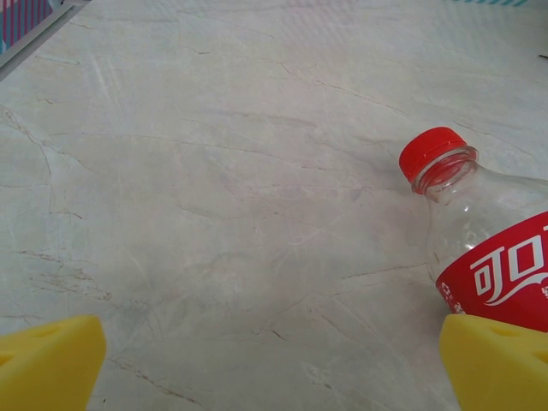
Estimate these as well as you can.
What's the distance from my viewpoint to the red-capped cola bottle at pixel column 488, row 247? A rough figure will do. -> About 0.11 metres.
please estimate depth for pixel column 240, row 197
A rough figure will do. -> It's roughly 0.18 metres from the lens.
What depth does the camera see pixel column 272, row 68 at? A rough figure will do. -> It's about 0.26 metres away.
